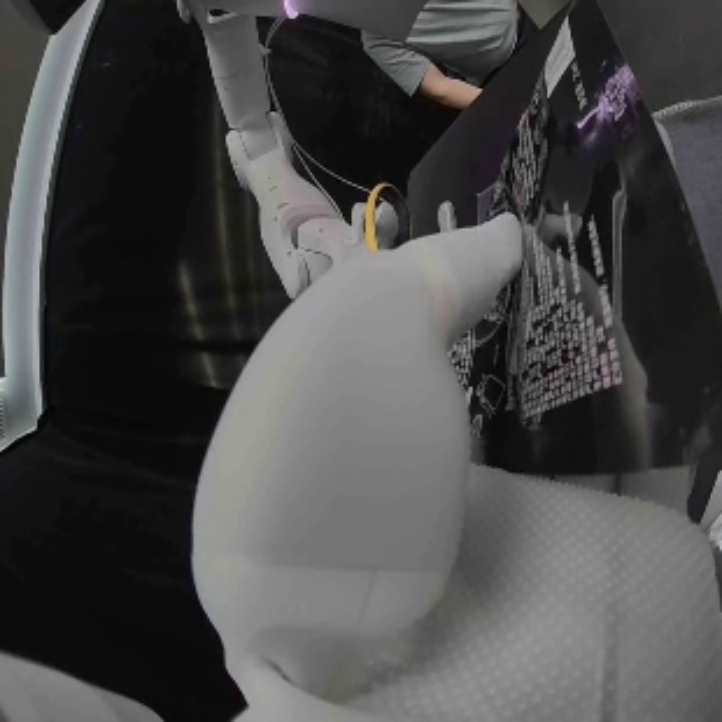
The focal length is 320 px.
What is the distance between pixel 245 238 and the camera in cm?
137.9

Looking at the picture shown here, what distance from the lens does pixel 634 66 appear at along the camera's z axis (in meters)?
0.139

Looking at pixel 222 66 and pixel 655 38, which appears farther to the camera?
pixel 222 66

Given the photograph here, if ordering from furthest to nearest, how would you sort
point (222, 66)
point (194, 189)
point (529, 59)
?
point (194, 189) > point (222, 66) > point (529, 59)

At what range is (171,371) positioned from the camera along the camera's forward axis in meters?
1.405

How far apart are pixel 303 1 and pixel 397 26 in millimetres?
97

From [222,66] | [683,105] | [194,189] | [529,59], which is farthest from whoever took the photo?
[194,189]

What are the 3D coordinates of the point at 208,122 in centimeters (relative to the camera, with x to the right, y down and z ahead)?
(-76.2, -84.3, 124.4)

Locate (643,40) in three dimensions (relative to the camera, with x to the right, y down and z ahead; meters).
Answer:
(0.215, -0.207, 0.124)

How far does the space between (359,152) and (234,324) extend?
84.7cm

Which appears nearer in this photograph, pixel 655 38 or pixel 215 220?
pixel 655 38

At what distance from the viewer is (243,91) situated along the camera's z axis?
44.8cm

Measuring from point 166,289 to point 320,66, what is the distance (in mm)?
1089

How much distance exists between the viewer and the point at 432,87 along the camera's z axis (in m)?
0.803

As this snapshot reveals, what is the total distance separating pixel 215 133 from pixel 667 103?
1.615 metres

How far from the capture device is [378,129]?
1.307 meters

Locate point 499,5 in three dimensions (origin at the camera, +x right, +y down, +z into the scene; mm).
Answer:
(386, -907, 665)

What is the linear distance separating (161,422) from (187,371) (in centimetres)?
25.8

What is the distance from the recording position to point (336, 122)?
49.74 inches

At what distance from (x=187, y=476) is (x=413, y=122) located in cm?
164.2

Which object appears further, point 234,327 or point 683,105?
point 234,327

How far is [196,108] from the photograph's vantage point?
47.89 inches

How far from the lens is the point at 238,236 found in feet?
4.498
